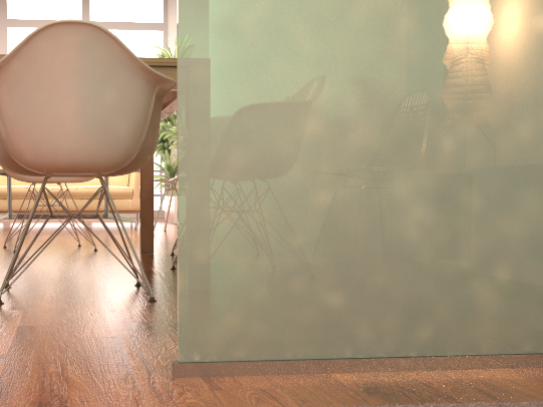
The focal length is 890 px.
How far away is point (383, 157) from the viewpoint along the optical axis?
5.69 ft

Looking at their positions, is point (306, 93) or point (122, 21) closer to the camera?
point (306, 93)

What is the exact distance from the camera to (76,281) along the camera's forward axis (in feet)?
11.2

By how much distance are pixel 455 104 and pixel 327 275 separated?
0.41 m

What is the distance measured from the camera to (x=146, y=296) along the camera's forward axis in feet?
9.66

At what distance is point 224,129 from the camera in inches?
65.4

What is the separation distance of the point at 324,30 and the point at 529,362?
77cm

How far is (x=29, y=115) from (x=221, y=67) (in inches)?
49.1

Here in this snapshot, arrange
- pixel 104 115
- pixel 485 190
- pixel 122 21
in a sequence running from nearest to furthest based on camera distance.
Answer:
1. pixel 485 190
2. pixel 104 115
3. pixel 122 21

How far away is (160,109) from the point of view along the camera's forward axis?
125 inches

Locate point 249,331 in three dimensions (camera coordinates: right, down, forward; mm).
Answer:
(-42, 244, 1678)

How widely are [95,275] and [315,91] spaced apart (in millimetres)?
2207

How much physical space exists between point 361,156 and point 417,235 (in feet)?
0.62

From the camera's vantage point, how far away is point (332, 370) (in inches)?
67.2

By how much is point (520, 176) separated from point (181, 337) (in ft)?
2.41

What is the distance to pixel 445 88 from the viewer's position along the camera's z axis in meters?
1.76

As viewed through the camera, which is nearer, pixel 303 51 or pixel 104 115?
pixel 303 51

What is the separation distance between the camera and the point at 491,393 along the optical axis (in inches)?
61.5

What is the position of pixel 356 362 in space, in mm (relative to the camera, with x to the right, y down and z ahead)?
(164, 308, 1718)

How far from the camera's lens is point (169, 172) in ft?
34.3

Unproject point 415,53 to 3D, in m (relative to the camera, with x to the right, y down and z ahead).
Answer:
(0.27, -0.28, 1.74)

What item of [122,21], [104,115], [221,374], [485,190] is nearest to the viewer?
[221,374]
